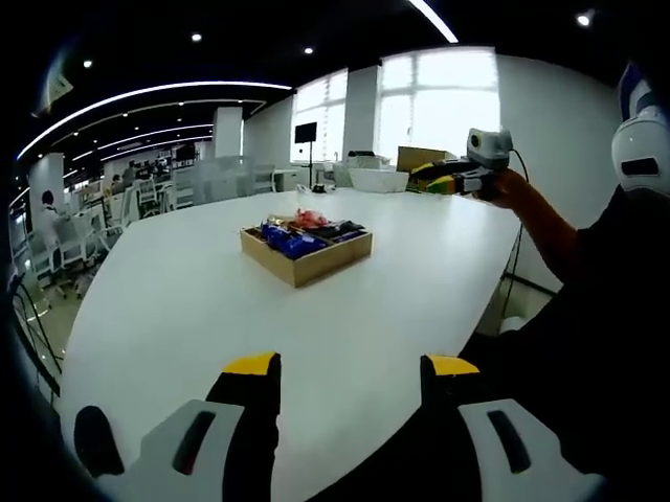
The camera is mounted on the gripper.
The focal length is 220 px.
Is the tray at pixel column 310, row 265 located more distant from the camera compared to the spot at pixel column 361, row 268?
No.
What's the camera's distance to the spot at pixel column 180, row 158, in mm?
About 4137 millimeters.
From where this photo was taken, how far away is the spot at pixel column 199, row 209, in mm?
About 825 millimeters.
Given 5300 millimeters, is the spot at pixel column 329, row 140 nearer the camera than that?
Yes.
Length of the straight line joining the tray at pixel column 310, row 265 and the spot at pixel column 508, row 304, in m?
About 1.960 meters.
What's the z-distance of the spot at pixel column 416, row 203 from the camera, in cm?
About 112.7 centimeters.
